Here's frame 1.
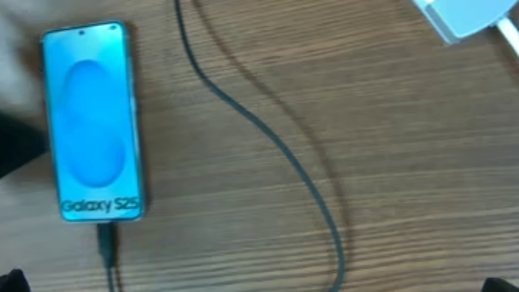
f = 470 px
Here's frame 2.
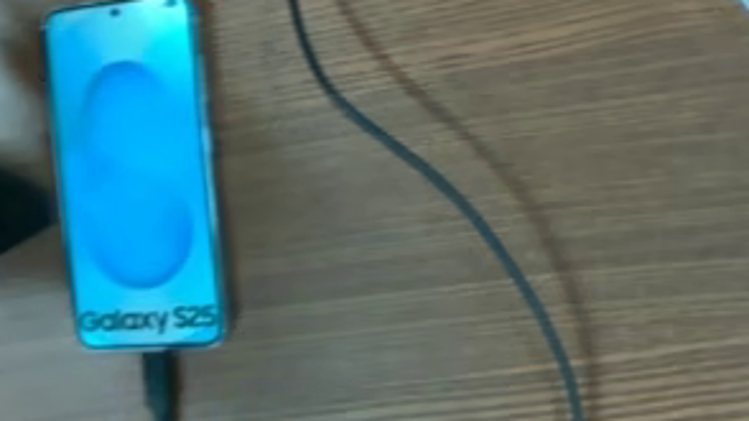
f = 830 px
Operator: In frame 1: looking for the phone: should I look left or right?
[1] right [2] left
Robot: [2] left
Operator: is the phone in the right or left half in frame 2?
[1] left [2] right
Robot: [1] left
